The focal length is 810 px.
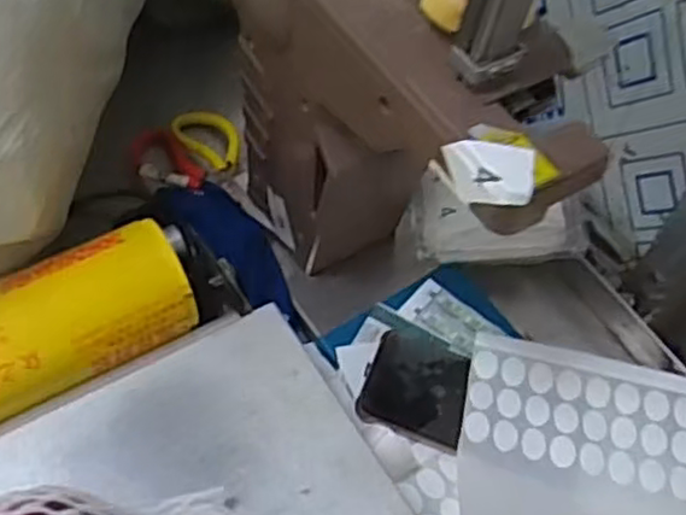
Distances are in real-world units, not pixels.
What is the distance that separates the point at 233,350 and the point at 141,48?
1.431ft

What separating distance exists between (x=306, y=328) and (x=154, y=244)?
0.157m

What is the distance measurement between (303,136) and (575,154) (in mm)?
213

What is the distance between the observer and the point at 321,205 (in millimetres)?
595

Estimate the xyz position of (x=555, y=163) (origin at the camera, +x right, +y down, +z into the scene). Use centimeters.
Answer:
(10.1, -4.5, 40.2)

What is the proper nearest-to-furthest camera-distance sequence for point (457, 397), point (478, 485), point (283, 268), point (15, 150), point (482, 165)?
1. point (482, 165)
2. point (15, 150)
3. point (478, 485)
4. point (457, 397)
5. point (283, 268)

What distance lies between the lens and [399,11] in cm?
45.5

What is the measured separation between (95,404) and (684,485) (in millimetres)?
411

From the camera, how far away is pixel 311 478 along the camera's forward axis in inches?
18.96

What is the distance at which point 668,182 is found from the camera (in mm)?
645

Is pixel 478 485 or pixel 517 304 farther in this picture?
pixel 517 304

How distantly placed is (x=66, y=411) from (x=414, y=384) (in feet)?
0.846

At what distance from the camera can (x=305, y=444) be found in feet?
1.611

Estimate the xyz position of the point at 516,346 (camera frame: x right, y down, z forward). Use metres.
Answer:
(0.136, 0.071, 0.656)

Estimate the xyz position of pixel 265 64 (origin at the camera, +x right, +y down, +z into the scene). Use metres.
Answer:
(-0.054, -0.135, 0.567)

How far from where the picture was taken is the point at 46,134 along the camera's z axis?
1.669ft

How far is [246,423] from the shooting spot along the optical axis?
49.5 cm

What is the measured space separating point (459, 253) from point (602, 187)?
144 mm

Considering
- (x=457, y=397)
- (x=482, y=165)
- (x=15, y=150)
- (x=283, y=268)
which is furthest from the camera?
(x=283, y=268)

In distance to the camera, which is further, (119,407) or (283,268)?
(283,268)

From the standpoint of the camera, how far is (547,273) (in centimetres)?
73.1

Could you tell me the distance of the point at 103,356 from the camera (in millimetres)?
547

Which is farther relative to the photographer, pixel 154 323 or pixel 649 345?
pixel 649 345
